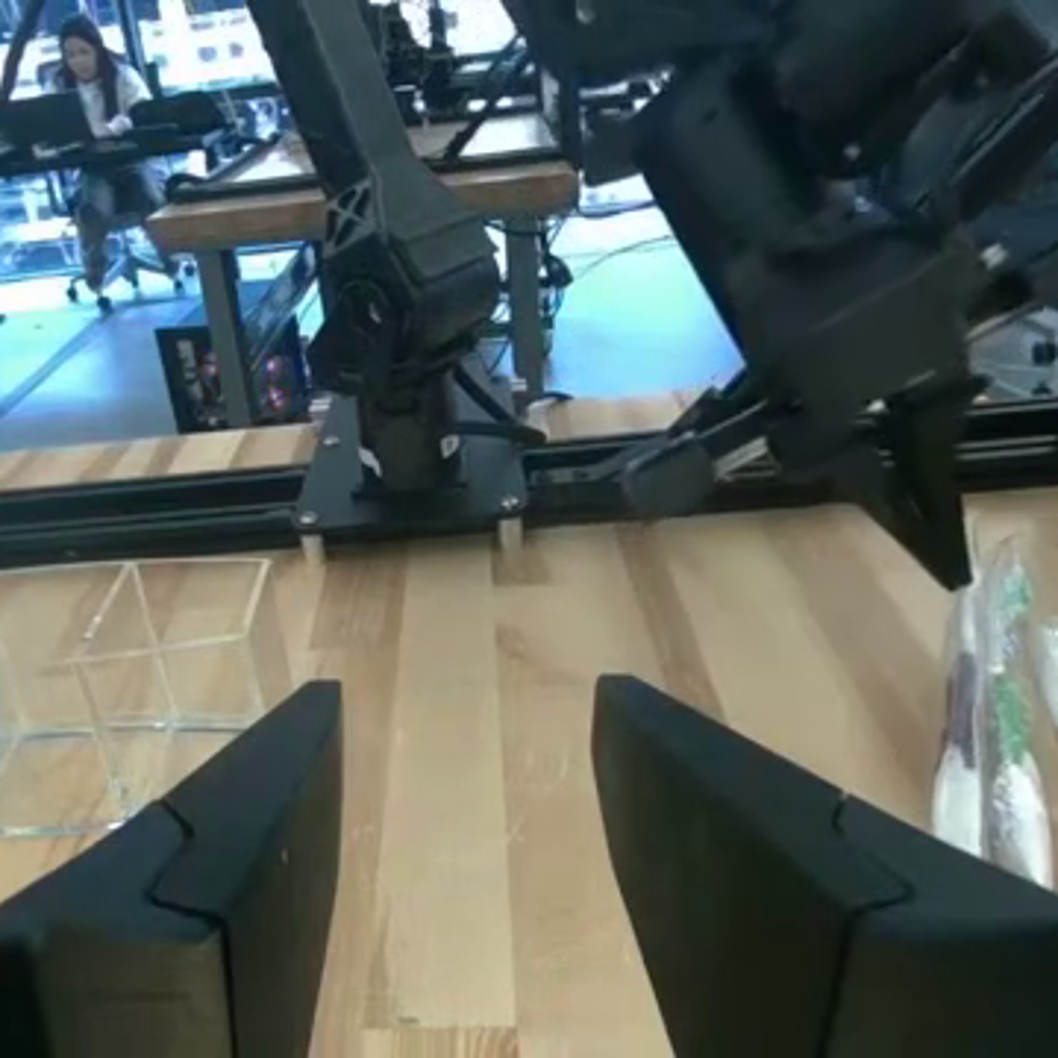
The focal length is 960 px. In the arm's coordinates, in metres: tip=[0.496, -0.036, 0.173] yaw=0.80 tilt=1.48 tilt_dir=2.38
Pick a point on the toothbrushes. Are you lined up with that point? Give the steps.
Toothbrushes: pixel (1021, 733)
Spot straight below the gripper: below the picture
Offset right in the picture ~ 0.196 m
Offset up in the picture ~ 0.185 m
Picture right, in the arm's axes = (cos(yaw), sin(yaw)) = (cos(0.80), sin(0.80)) = (0.697, 0.717)
Picture up, in the arm's axes = (-sin(yaw), cos(yaw)) = (-0.717, 0.697)
Move = offset right * picture right + offset up * picture up = 0.196 * (0.697, 0.717) + 0.185 * (-0.717, 0.697) = (0.004, 0.269) m
Target = tip + move = (0.496, -0.036) + (0.004, 0.269) = (0.500, 0.233) m
Distance to move = sqrt(0.004**2 + 0.269**2) = 0.269 m
Lined up (within 0.02 m)? 0.269 >= 0.02, so no
